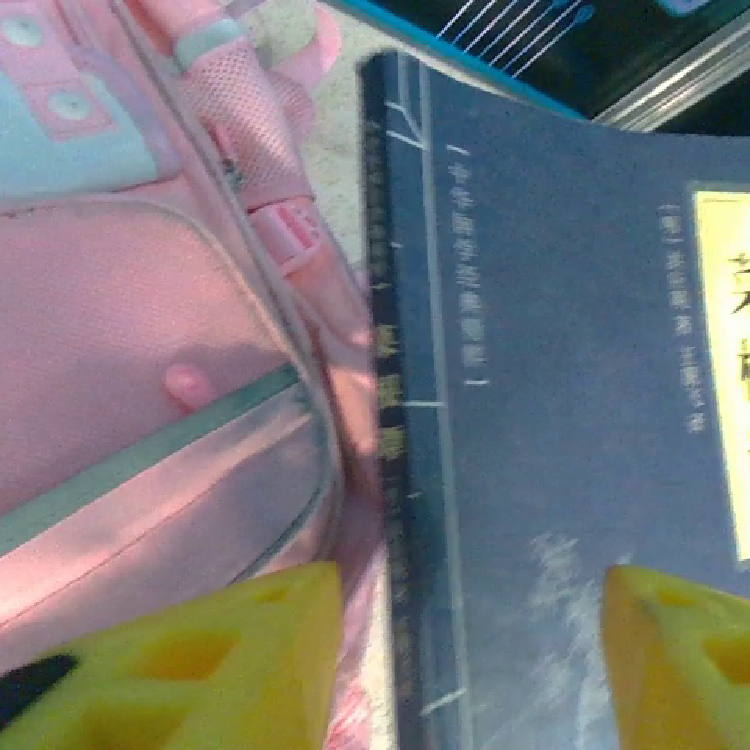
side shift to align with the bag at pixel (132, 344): Left 11.9 cm.
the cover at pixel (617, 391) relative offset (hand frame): Right 3.2 cm, up 0.9 cm and forward 5.0 cm.
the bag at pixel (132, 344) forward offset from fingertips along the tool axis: 12.4 cm.
